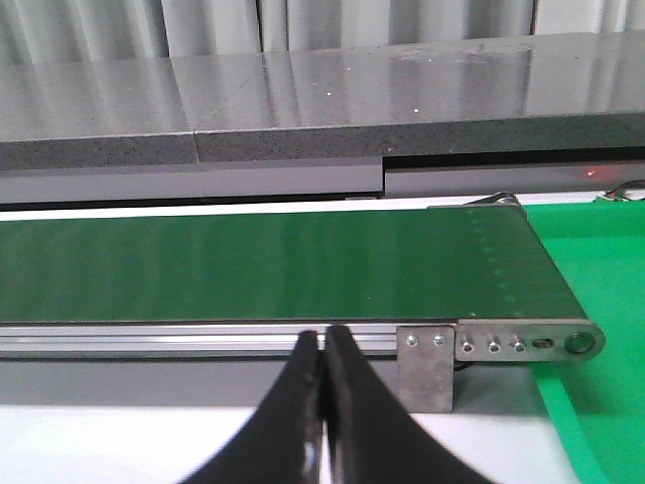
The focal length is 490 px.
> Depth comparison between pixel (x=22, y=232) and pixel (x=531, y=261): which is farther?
Pixel (x=22, y=232)
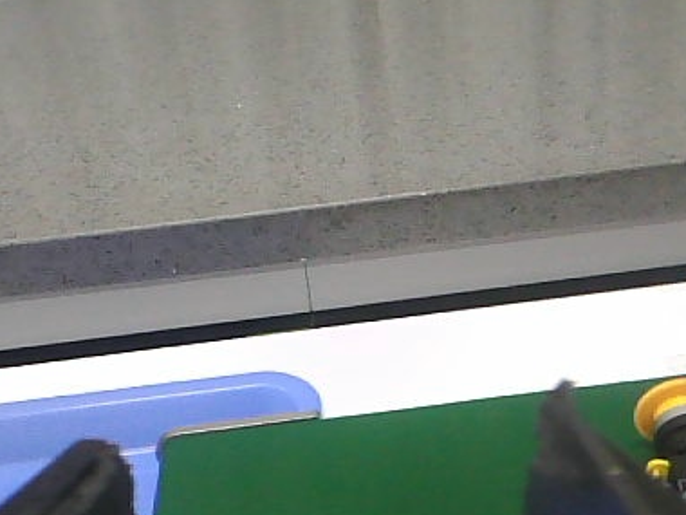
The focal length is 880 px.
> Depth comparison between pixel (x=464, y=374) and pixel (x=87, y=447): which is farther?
Pixel (x=464, y=374)
